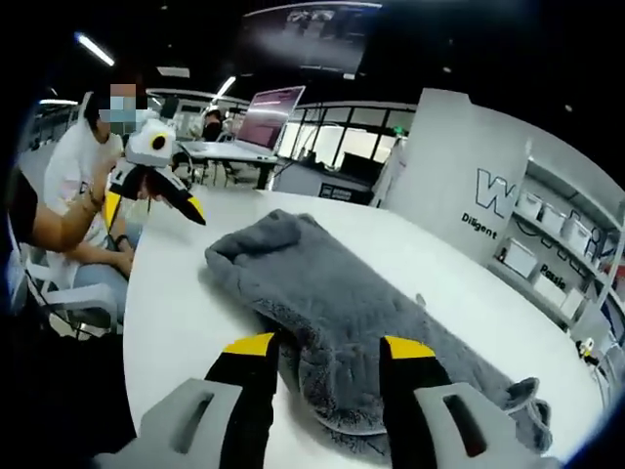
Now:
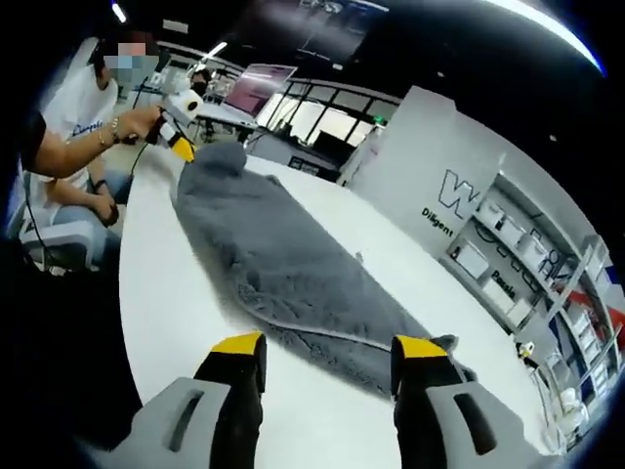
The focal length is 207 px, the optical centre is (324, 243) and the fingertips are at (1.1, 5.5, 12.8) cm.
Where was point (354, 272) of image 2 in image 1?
[419, 323]
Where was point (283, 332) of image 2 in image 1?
[347, 441]
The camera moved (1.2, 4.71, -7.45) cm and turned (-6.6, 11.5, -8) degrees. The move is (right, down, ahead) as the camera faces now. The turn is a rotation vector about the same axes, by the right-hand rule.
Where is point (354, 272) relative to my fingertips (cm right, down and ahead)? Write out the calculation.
Same point in image 1: (419, 323)
Lens distortion: too large to triangulate
Estimated depth: about 37.5 cm
Right of the camera: about 5.6 cm
Down from the camera: about 5.3 cm
Offset = (right, down, depth) - fingertips = (5.6, 5.3, 37.5) - (1.1, 5.5, 12.8) = (4.5, -0.2, 24.7) cm
Is that point where the fingertips would close? no
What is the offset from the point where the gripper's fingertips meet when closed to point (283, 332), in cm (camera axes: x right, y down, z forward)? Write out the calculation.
Same point in image 1: (347, 441)
Lens distortion: too large to triangulate
Estimated depth: about 18.9 cm
Right of the camera: about -4.0 cm
Down from the camera: about 8.9 cm
Offset = (right, down, depth) - fingertips = (-4.0, 8.9, 18.9) - (1.1, 5.5, 12.8) = (-5.1, 3.4, 6.1) cm
Is that point where the fingertips would close? no
